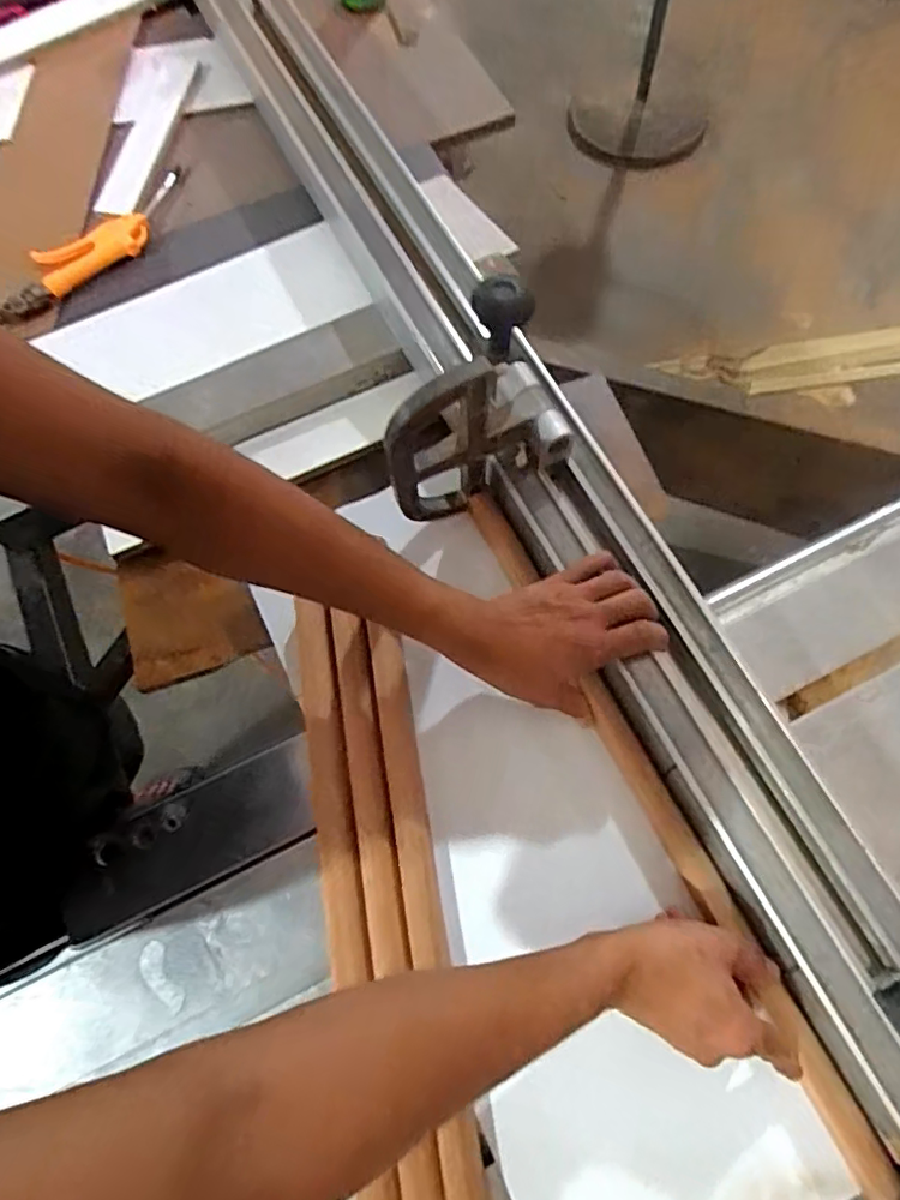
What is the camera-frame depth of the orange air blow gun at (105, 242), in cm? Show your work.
Edge pixels: (34, 263), (182, 176)
Real size across the line of sight ≈ 20.0 cm
Size in the image = √((182 − 34)² + (263 − 176)²) = 172 px
Focal length ≈ 670 px
Depth = focal length × real size ÷ size in the image = 670 × 20.0 ÷ 172 = 77.9 cm
